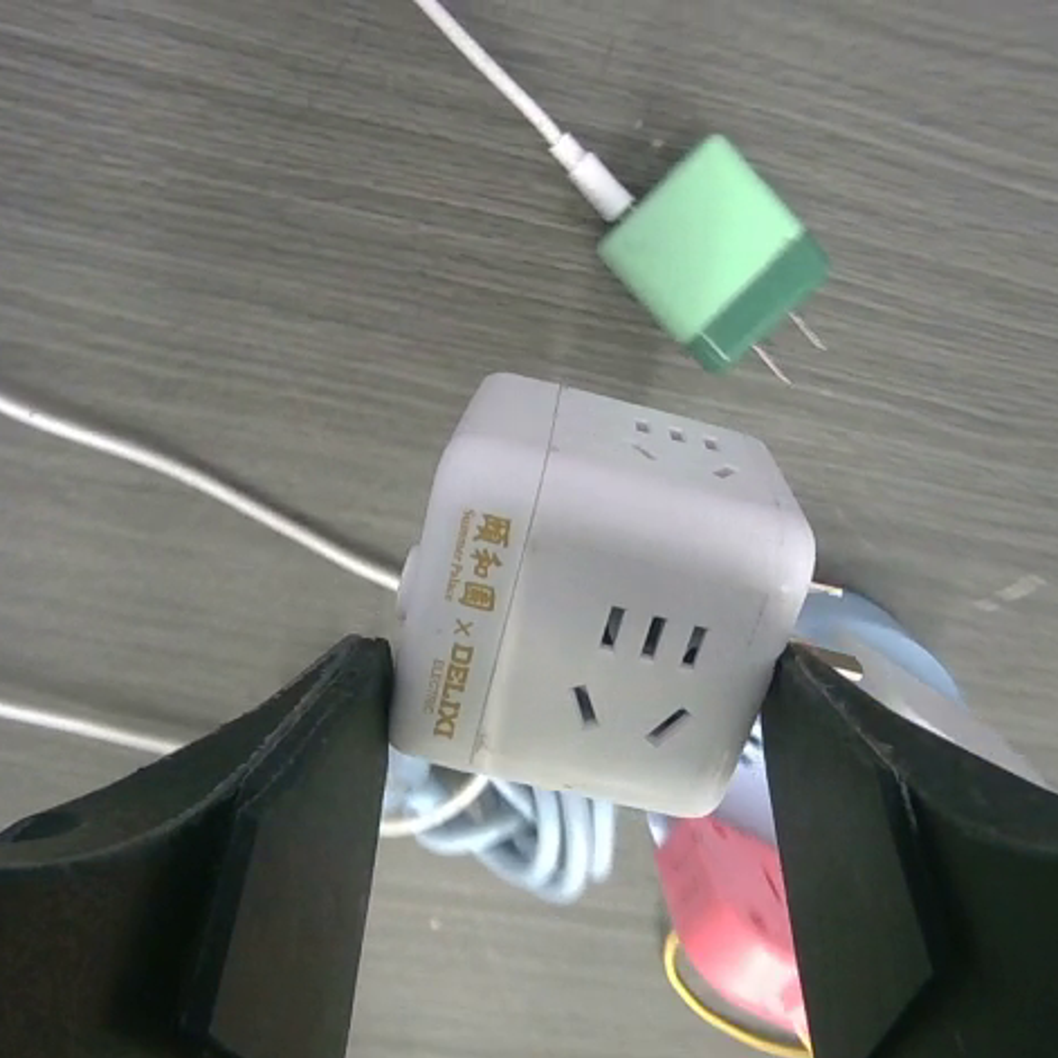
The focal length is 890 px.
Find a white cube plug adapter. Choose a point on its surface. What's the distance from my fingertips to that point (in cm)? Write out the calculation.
Where the fingertips would meet: at (577, 652), depth ≈ 14.9 cm
White cube plug adapter: at (612, 562), depth ≈ 12.7 cm
Ahead = object depth - fingertip depth = 12.7 - 14.9 = -2.2 cm
Right of the fingertips ≈ 0.5 cm
Down from the fingertips ≈ -1.6 cm
Distance = √(ahead² + right² + down²) = √((-2.2)² + 0.5² + (-1.6)²) = 2.8 cm
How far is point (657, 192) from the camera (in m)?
0.21
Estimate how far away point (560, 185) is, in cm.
23.0
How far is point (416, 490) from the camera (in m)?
0.25
